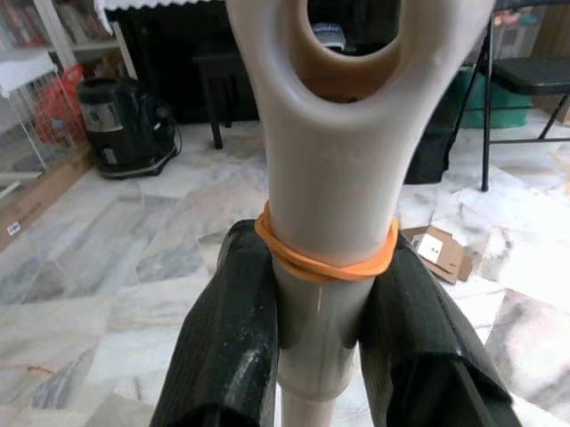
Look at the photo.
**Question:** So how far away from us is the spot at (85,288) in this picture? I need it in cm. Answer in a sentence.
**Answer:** The distance from the camera to the spot at (85,288) is 111.9 cm.

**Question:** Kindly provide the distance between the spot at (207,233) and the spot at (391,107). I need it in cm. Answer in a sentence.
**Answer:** The distance from the spot at (207,233) to the spot at (391,107) is 125.9 cm.

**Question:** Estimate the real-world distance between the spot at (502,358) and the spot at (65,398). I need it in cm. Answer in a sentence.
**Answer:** The spot at (502,358) and the spot at (65,398) are 102.9 cm apart.

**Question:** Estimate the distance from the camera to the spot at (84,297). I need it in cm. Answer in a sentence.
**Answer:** Relative to the camera, the spot at (84,297) sits at a depth of 108.9 cm.

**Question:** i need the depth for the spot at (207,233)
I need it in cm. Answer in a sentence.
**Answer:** The distance between the camera and the spot at (207,233) comes out to 128.7 cm.

